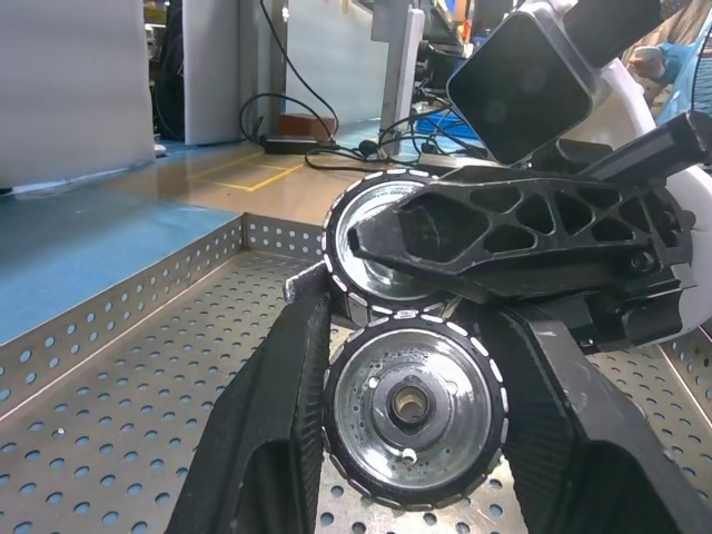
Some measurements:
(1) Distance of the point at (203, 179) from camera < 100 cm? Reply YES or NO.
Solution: YES.
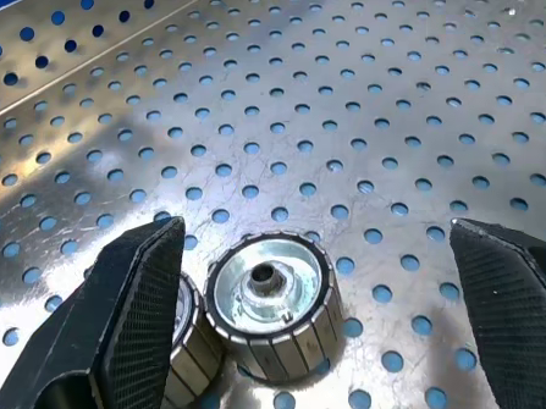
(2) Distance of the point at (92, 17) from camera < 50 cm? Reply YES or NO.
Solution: YES.
